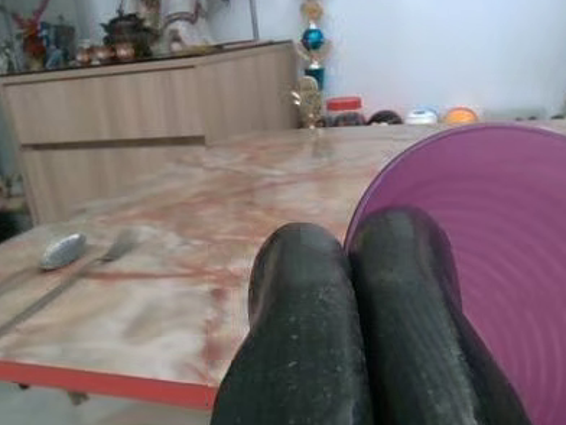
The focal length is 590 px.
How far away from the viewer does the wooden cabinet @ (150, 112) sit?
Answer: 130.8 centimetres
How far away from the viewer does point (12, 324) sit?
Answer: 47.4 centimetres
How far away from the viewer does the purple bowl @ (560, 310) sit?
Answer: 13.5 centimetres
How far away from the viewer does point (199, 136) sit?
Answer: 128.5 centimetres
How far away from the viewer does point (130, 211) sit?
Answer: 75.0 centimetres
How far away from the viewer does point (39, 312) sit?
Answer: 48.8 centimetres
